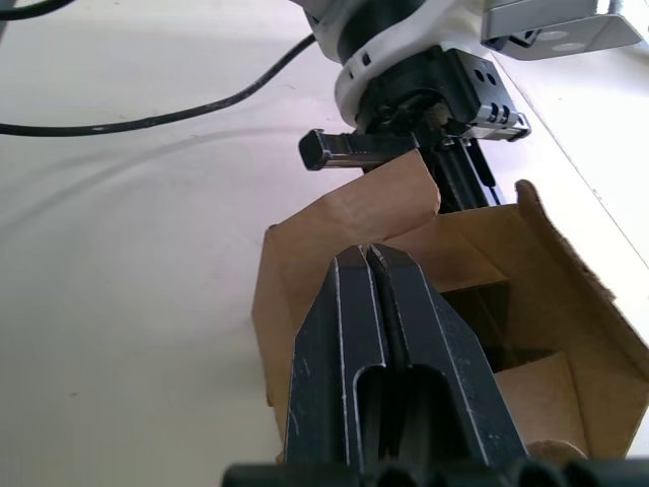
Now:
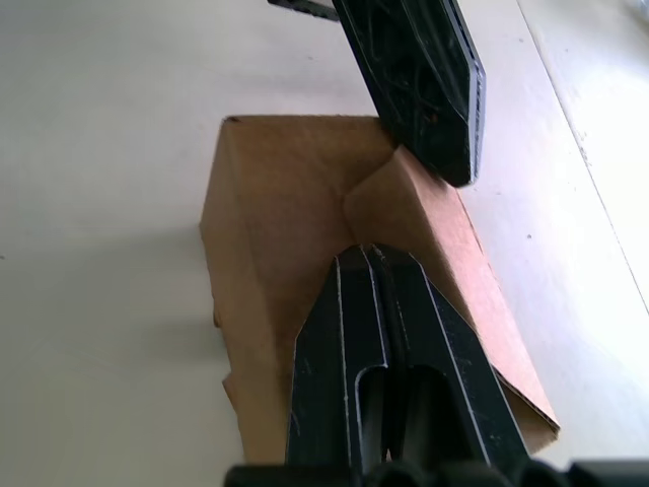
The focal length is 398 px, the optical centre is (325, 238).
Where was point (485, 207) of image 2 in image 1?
hidden
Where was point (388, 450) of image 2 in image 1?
on the gripper
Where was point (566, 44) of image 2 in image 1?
[557, 94]
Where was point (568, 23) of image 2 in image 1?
[556, 75]
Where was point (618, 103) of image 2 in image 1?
[623, 138]
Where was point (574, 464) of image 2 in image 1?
on the gripper
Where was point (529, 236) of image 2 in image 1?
hidden
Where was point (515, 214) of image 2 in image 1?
hidden
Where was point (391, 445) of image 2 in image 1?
on the gripper
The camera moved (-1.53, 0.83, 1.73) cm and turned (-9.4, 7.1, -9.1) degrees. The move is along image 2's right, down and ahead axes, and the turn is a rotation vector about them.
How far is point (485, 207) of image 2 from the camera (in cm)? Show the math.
In image 1: hidden, so can't triangulate
Depth ≈ 19.9 cm
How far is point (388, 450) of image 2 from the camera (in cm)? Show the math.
In image 1: it moves with the camera, so can't triangulate
Depth ≈ 6.4 cm
